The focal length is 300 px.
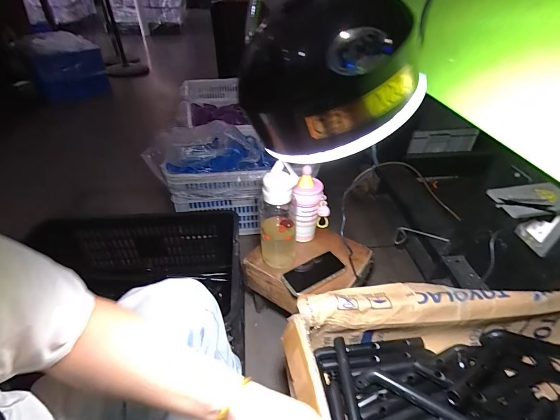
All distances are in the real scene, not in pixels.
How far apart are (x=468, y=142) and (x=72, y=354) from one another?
153.2 cm

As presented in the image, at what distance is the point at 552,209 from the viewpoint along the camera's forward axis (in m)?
0.488

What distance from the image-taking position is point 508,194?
517 millimetres

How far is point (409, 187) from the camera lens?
123.8 centimetres

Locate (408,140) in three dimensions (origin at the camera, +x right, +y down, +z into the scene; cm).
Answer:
(57.9, -31.6, 135.7)

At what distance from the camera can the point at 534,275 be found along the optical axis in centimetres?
64.4

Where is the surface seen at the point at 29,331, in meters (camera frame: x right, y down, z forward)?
(-0.209, 0.102, 0.250)

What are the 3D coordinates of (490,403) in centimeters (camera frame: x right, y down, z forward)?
(35.2, 32.5, 50.3)

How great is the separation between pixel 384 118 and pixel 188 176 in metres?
0.938

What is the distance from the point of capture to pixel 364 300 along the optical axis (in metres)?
0.565

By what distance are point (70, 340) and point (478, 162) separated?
5.258ft

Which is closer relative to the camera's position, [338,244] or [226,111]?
[338,244]

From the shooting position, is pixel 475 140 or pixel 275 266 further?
pixel 475 140

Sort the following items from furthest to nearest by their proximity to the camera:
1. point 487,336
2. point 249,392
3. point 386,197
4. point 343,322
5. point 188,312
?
point 386,197, point 487,336, point 343,322, point 188,312, point 249,392

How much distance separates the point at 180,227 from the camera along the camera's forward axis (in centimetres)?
84.3

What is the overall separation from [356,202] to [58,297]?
1.216 m

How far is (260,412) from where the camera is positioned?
30.3cm

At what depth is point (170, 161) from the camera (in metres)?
1.001

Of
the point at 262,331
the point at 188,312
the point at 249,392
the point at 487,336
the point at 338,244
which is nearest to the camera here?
the point at 249,392

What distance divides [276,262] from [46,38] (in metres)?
1.964

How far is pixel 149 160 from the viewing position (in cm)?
102.3

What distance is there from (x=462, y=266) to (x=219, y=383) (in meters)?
0.775

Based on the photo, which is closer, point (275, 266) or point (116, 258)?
point (275, 266)
